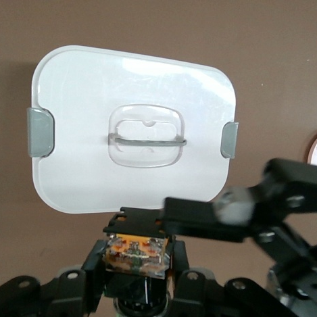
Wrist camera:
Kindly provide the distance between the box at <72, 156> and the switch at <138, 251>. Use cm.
Best guess: 26.9 centimetres.
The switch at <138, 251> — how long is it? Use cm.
Approximately 3.2 centimetres.
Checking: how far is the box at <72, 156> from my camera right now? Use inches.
The depth is 14.4 inches.
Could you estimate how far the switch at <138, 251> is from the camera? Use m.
Roughly 0.126 metres.
